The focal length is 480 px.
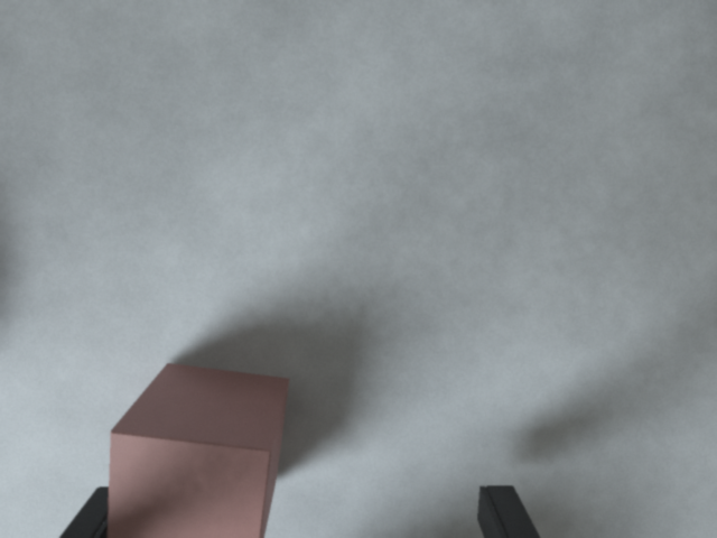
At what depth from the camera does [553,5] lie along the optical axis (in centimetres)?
13.1

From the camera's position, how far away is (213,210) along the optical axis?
14.2 centimetres

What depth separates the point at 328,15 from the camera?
131 millimetres

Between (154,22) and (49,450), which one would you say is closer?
(154,22)

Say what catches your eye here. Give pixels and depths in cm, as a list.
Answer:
- cube (197, 455): 11.8 cm

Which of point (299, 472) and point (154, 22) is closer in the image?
point (154, 22)

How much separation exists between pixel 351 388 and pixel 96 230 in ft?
0.300

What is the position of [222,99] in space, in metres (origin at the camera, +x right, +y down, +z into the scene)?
(-0.038, -0.047, 0.135)

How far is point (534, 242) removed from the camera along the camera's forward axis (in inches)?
5.79

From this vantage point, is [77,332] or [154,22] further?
[77,332]

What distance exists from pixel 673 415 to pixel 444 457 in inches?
3.09

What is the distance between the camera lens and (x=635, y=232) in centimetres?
14.7

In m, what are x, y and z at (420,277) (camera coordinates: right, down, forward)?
(0.019, 0.003, 0.149)

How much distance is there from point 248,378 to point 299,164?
0.068 metres

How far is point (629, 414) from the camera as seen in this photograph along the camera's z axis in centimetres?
16.2

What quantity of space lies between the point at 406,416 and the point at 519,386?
1.52 inches

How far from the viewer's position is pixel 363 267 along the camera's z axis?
148mm

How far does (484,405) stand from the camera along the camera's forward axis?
0.525 feet
